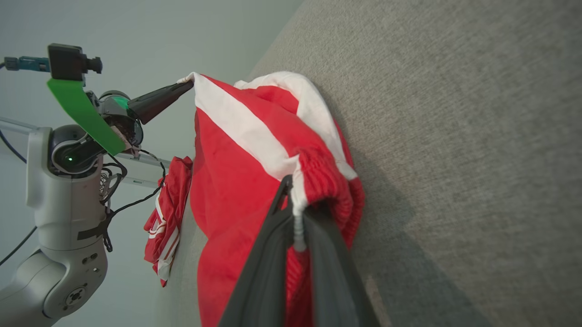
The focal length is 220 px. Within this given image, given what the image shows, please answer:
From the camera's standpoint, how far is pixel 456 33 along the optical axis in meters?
0.094

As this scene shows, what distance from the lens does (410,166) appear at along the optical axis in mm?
97

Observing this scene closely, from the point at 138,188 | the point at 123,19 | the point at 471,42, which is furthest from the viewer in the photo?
the point at 138,188

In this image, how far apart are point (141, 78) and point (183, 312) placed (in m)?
0.624

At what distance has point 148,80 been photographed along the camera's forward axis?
0.636 metres

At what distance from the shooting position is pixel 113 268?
72.5cm

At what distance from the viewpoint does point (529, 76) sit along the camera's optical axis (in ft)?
0.235

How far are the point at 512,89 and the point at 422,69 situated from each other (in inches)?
1.46

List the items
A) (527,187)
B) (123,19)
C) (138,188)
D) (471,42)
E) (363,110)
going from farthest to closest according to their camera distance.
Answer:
(138,188) → (123,19) → (363,110) → (471,42) → (527,187)

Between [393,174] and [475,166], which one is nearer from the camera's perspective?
[475,166]

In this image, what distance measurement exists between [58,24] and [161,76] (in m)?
0.234

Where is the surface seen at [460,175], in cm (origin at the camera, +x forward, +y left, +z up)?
(8.2, -6.3, -0.5)

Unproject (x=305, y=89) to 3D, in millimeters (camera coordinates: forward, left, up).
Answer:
(150, -11, 49)

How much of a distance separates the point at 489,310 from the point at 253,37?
0.636 m

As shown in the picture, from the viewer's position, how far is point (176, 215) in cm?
39.4

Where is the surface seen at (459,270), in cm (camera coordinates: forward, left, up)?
(7.5, -5.9, -3.8)

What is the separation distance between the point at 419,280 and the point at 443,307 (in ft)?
0.036

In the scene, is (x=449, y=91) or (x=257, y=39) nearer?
(x=449, y=91)

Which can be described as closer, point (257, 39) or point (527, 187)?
point (527, 187)

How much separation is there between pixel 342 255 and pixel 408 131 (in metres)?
0.068

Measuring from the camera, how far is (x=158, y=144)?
875mm

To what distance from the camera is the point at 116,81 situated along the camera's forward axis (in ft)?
2.069

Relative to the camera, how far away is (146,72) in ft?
2.016
